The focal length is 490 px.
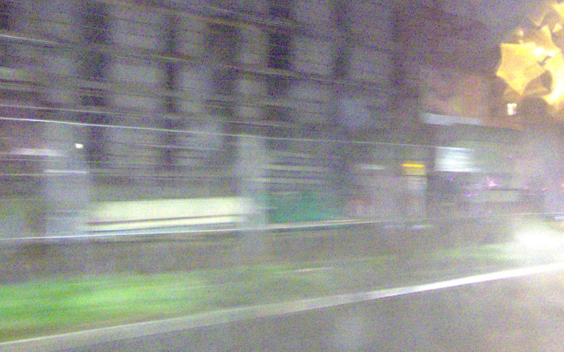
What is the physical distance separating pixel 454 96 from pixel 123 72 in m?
12.1

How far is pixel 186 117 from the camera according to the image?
741 inches

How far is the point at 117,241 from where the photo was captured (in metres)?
8.43

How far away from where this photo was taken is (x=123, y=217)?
9.76 meters

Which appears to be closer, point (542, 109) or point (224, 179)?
point (224, 179)

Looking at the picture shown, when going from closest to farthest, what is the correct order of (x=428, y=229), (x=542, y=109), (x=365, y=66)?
(x=428, y=229) < (x=365, y=66) < (x=542, y=109)

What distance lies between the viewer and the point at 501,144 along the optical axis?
16.8m

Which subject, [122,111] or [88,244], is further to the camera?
[122,111]

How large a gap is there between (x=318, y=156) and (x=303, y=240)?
857 centimetres

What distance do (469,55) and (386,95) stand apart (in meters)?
6.11

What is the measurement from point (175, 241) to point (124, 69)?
35.7ft

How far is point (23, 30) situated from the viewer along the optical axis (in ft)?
49.3

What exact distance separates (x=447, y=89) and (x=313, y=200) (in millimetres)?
7782

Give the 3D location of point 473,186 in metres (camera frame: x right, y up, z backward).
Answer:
(5.23, -0.28, -13.22)

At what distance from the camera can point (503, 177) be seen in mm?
17021

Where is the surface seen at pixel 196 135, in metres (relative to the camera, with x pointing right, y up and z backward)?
(-3.34, 1.52, -19.05)

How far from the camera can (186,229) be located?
1005 centimetres

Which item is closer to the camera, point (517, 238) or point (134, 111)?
point (517, 238)

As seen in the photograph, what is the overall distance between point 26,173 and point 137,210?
1116cm

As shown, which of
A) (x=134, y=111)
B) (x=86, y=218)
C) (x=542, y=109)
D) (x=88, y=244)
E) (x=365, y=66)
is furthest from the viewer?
(x=542, y=109)

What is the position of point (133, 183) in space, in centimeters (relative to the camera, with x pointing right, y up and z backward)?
(-538, -24, -1789)

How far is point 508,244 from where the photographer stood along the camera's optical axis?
915 centimetres

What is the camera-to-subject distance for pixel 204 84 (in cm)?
1916
